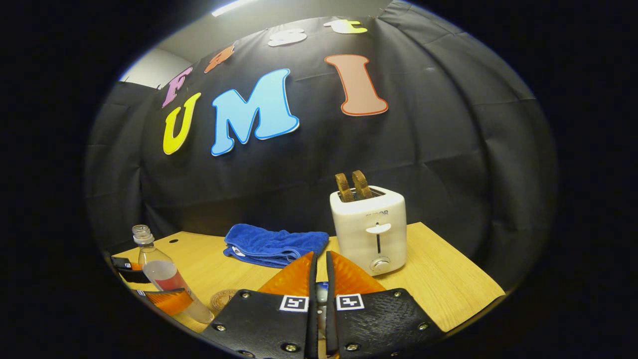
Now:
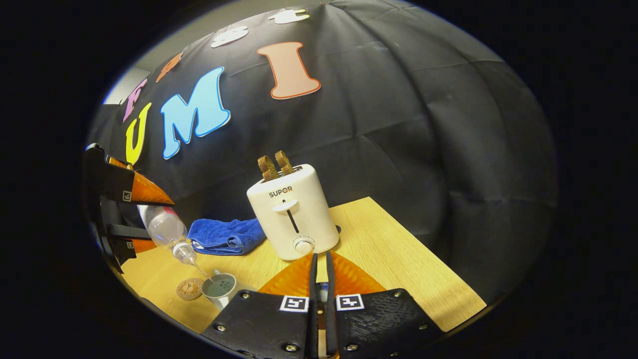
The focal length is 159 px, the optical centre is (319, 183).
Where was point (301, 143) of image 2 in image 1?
[366, 163]
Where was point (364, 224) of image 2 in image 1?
[421, 246]
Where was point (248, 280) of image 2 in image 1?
hidden
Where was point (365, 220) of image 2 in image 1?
[421, 242]
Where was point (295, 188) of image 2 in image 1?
[389, 212]
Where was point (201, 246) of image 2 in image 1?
[242, 253]
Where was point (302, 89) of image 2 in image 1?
[371, 108]
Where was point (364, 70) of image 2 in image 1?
[427, 96]
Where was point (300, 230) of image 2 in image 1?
[382, 251]
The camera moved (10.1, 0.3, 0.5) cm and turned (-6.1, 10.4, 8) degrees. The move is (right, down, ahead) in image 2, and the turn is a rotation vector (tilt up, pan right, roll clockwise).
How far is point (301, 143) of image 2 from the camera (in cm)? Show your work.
Match in image 1: (366, 163)
Lens distortion: too large to triangulate
Estimated depth: about 45.7 cm
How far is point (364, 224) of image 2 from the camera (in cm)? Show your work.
Match in image 1: (421, 246)
Lens distortion: too large to triangulate
Estimated depth: about 32.4 cm
